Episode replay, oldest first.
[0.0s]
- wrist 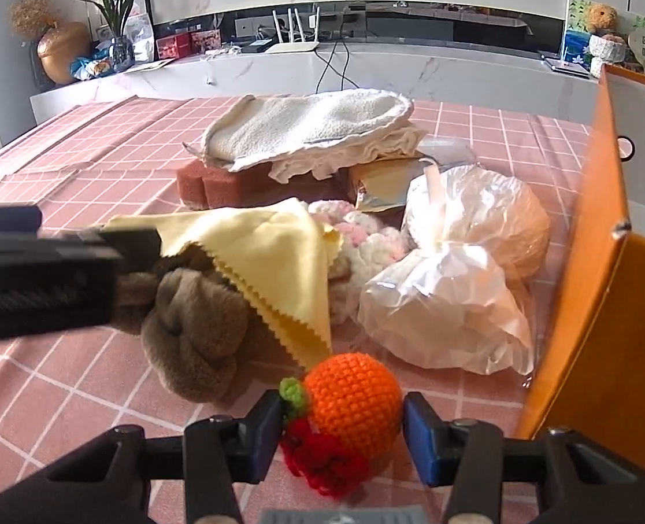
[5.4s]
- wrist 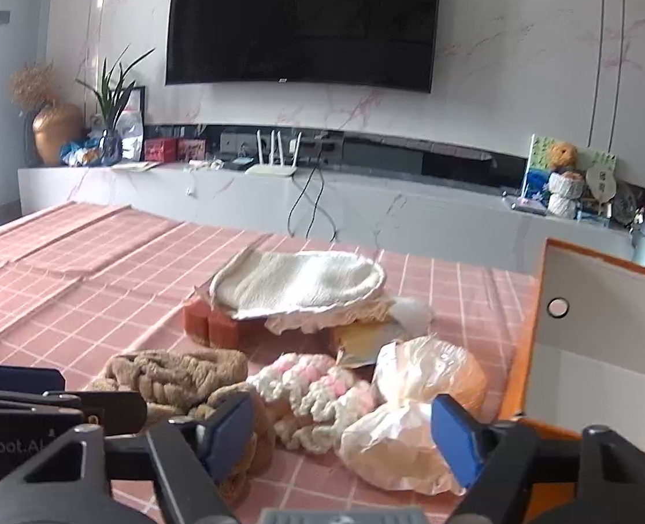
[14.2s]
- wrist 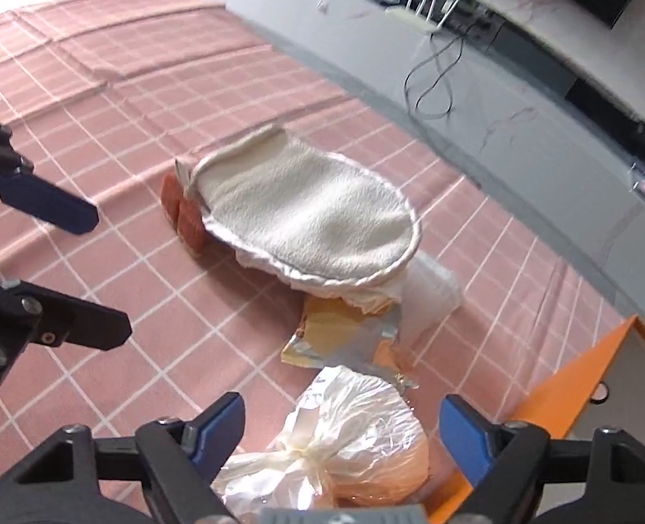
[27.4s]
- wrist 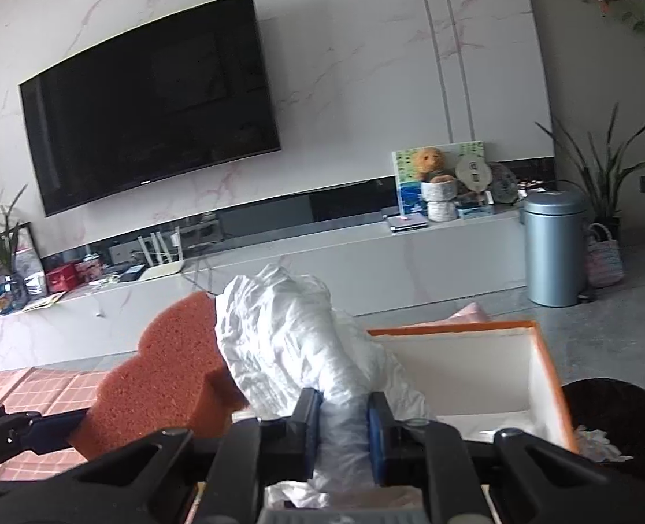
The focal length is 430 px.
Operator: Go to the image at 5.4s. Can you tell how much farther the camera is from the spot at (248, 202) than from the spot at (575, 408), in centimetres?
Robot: 140.6cm.
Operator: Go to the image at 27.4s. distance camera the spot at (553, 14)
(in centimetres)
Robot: 153.8cm.
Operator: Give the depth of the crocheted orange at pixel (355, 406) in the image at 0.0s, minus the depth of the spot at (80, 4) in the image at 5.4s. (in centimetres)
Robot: -175.1cm.
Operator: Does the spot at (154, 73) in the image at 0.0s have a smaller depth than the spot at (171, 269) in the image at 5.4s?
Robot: Nope.
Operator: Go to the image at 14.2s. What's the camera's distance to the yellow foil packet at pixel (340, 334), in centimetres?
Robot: 25.4cm.
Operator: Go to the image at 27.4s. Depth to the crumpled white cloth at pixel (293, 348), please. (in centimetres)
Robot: 14.1cm.
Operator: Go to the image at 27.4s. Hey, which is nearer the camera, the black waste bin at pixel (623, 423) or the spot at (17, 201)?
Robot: The black waste bin at pixel (623, 423).
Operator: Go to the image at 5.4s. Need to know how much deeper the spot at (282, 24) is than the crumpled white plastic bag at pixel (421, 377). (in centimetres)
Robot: 132.9cm.
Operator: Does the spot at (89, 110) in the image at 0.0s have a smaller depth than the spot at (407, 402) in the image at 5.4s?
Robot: Nope.
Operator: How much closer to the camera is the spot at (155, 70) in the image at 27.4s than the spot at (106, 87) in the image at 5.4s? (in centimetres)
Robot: 26.2cm.
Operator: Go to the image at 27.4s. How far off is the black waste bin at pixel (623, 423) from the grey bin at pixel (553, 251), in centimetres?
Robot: 88.1cm.
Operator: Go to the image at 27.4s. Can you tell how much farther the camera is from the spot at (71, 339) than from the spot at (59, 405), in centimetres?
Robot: 113.4cm.
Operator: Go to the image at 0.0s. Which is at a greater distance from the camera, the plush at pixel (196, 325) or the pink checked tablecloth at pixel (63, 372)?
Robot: The pink checked tablecloth.
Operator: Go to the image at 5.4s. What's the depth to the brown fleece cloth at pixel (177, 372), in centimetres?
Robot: 25.6cm.
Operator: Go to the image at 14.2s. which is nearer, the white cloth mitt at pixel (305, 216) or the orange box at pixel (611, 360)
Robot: The orange box.
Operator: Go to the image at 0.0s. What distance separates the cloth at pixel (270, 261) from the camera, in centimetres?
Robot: 18.3cm.
